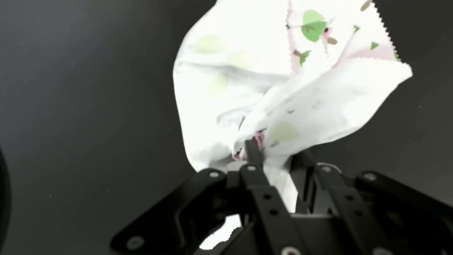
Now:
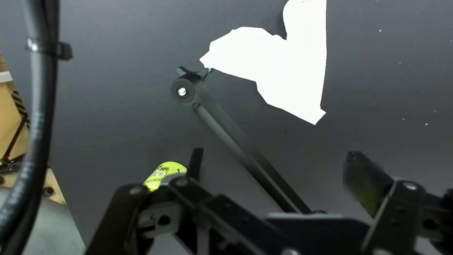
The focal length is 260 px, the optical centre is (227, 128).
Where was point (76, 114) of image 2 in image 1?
out of view
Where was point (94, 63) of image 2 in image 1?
out of view
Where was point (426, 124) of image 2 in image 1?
out of view
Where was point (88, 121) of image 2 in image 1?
out of view
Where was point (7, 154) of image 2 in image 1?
out of view
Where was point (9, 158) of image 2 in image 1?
out of view
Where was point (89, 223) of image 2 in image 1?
out of view
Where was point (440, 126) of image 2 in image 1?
out of view
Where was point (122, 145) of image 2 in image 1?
out of view
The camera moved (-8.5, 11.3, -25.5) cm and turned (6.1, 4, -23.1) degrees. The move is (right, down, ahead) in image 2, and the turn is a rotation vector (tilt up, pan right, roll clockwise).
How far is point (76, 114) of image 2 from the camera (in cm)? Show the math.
In image 1: out of view, so can't triangulate
Estimated depth ≈ 55.3 cm
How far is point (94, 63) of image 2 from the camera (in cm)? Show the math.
In image 1: out of view, so can't triangulate
Estimated depth ≈ 50.3 cm
